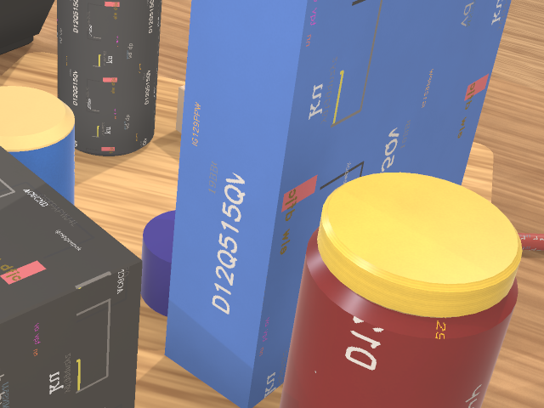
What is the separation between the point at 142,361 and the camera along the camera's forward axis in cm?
48.6

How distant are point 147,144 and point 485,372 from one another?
0.364m

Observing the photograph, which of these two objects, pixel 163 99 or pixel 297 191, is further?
pixel 163 99

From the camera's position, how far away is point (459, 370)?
0.342m

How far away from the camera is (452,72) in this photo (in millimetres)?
482

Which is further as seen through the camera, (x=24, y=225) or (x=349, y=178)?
(x=349, y=178)

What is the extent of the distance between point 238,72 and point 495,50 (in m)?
0.190

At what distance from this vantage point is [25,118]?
0.409 meters

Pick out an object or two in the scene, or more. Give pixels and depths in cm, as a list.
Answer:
- jar (402, 297): 32.5 cm

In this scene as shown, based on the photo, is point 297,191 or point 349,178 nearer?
point 297,191

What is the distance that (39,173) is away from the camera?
40.6 cm

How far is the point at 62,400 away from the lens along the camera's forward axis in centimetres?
32.1

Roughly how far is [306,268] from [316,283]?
0.038 feet

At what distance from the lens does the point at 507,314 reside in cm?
34.5

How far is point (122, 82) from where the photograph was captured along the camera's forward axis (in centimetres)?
61.2

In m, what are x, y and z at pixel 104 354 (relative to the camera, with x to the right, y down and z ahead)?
(-0.057, 0.051, 0.325)

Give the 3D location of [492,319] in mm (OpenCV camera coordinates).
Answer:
(78, 41, 339)

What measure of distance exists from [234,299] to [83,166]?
0.756 feet
